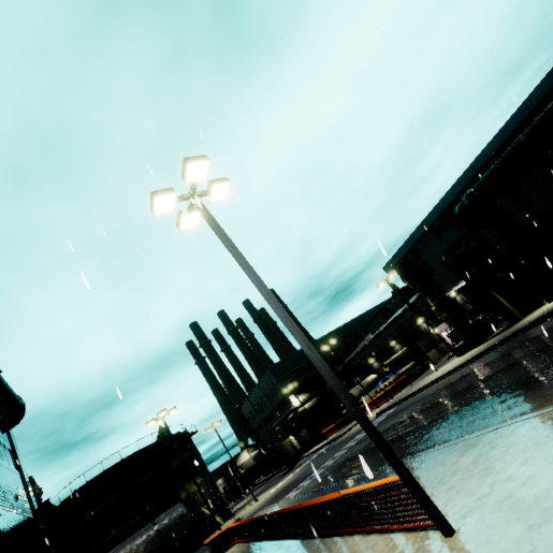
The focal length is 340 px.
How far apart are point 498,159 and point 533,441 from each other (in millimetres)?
22559

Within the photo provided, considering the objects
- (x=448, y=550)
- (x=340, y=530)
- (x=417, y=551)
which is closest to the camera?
(x=448, y=550)

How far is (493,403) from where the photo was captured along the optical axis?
1324 cm

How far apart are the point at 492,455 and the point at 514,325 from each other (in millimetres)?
22585

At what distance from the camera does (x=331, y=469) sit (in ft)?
79.9

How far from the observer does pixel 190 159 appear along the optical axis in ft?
29.4

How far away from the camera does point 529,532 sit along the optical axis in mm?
5025

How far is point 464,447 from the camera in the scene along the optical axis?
10.0 meters

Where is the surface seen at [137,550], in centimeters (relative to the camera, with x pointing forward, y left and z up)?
(1160, 505, -997)

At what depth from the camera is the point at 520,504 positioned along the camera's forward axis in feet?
19.0

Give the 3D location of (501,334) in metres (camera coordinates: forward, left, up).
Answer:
(27.32, -17.22, -4.60)

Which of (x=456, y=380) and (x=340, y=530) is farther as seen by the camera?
(x=456, y=380)

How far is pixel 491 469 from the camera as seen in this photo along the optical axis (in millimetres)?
7623

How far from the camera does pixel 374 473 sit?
46.2 ft

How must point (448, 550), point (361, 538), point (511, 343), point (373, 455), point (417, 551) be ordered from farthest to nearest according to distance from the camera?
point (511, 343)
point (373, 455)
point (361, 538)
point (417, 551)
point (448, 550)

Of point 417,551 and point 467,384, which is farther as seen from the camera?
point 467,384

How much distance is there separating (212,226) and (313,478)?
977 inches

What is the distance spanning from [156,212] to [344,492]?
9130 millimetres

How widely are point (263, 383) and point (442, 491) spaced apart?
58.7 metres

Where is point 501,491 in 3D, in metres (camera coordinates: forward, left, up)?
(6.53, -4.24, -4.09)

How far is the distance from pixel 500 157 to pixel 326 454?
30323 millimetres

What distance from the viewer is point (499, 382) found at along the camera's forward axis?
15.4 metres

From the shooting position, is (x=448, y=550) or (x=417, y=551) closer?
(x=448, y=550)
